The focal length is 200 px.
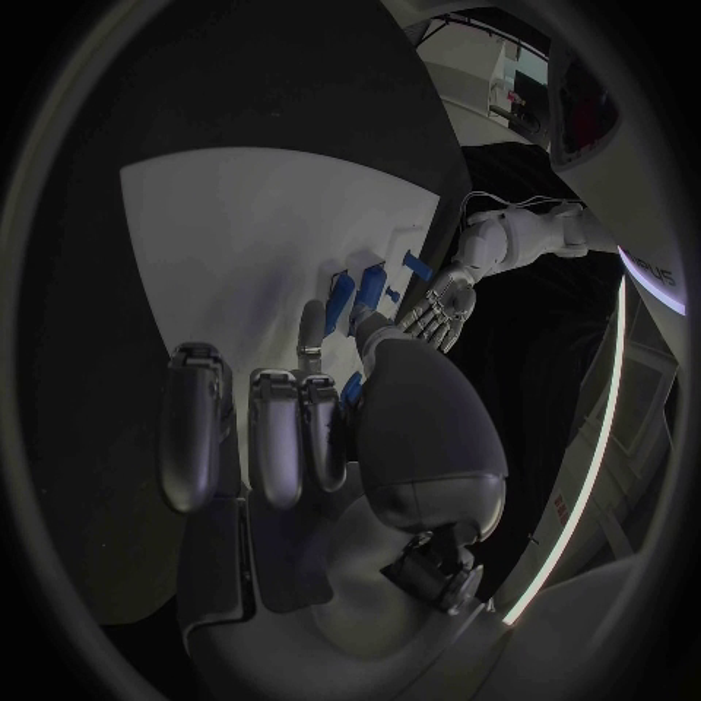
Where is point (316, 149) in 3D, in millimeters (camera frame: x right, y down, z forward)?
(-17, -94, 92)

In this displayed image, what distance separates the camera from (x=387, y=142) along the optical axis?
0.131 metres

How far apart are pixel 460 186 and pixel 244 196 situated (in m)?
0.527

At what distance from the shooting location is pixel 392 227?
0.681 feet

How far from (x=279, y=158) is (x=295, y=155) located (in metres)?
0.011

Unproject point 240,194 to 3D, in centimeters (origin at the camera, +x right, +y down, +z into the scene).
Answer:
(-5.0, -5.9, 7.4)

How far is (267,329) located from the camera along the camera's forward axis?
0.134m

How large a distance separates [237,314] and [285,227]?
2.00 inches

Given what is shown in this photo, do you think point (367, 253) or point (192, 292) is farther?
point (367, 253)

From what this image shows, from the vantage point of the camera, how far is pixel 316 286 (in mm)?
155

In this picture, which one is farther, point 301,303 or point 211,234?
point 301,303

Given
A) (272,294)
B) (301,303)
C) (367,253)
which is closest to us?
(272,294)

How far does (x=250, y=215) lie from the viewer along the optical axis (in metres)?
0.084

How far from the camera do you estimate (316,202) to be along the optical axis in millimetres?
113

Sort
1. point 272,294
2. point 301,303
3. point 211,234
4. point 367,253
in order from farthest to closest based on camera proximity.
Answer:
1. point 367,253
2. point 301,303
3. point 272,294
4. point 211,234

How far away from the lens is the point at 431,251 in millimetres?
428

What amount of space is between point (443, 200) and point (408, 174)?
0.678ft

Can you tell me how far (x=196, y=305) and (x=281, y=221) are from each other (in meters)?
0.060

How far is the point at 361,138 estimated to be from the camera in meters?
0.111

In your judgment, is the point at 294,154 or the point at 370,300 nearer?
the point at 294,154

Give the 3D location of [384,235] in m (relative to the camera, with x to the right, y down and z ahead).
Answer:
(0.044, -0.103, 0.204)

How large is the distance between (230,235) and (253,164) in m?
0.030

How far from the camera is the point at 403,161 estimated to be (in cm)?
16.1
